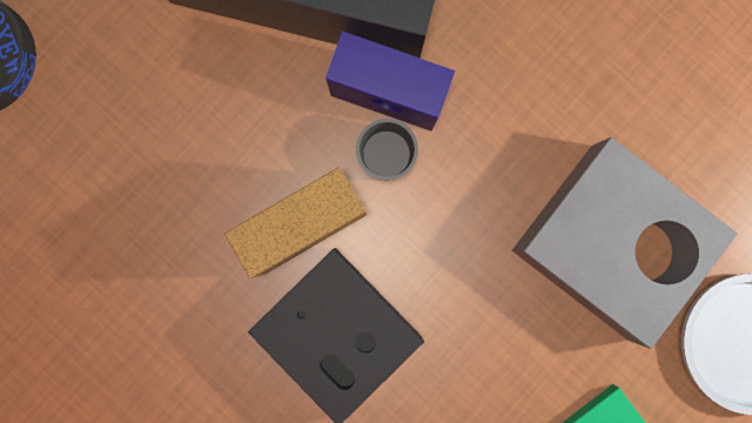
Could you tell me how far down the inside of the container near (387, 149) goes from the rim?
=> 24 mm
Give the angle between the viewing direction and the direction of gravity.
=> 2°
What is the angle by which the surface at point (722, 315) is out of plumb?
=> 90°
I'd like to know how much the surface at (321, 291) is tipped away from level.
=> 0°
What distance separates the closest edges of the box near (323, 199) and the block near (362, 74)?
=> 44 mm
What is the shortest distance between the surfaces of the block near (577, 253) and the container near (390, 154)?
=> 79 mm
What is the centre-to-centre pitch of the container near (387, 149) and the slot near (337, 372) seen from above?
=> 131 mm
